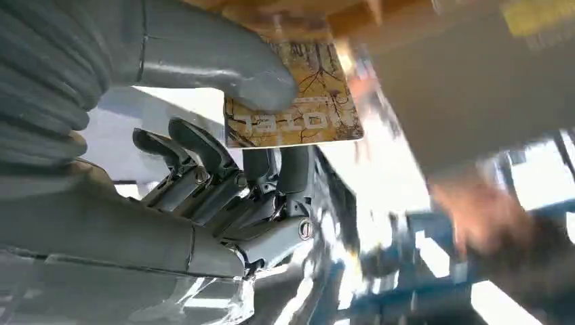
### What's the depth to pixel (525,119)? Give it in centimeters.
approx. 28.8 cm

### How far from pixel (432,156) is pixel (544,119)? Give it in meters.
approx. 0.106 m

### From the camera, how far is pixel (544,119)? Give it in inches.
approx. 11.1 in

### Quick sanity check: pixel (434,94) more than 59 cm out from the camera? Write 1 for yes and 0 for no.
0

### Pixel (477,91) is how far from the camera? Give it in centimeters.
approx. 30.7 cm

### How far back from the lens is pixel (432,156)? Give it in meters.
approx. 0.308 m

